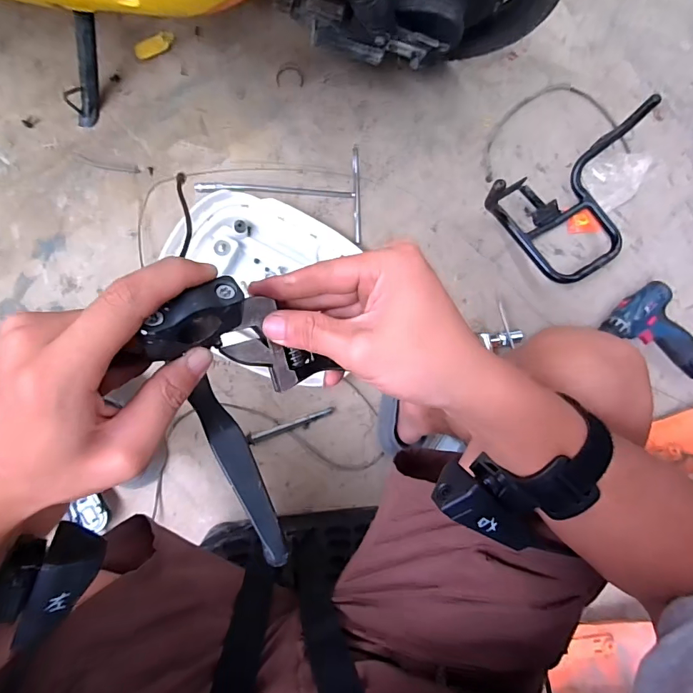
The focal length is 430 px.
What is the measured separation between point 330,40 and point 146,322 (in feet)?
1.964

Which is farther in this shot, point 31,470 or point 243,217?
point 243,217

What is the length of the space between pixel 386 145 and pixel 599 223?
1.382 feet

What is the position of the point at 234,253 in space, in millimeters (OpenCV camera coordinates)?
(-186, -155, 721)

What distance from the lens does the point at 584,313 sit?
80.8 cm

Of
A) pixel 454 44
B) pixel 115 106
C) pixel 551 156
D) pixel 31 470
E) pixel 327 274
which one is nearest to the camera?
pixel 31 470

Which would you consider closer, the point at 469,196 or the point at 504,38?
the point at 504,38

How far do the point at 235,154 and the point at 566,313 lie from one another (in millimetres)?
666

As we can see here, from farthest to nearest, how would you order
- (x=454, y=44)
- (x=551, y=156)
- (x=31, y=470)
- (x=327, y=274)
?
1. (x=551, y=156)
2. (x=454, y=44)
3. (x=327, y=274)
4. (x=31, y=470)

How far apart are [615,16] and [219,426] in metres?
1.126

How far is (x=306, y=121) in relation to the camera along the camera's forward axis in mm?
779

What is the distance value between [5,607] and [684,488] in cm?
38.4

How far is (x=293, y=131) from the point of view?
775 millimetres

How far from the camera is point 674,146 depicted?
0.854 meters

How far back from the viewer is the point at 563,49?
0.863 meters

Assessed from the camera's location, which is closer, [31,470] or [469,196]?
[31,470]

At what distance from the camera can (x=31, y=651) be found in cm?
27.7

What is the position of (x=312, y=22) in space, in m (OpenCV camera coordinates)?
(-0.047, -0.446, 0.595)

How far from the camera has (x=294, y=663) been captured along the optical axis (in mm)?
356

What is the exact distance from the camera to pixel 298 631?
0.390 m

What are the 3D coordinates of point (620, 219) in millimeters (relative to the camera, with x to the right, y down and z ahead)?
(520, -241, 820)

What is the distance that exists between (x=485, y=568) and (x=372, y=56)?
2.157 feet

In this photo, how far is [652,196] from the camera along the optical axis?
0.829 m
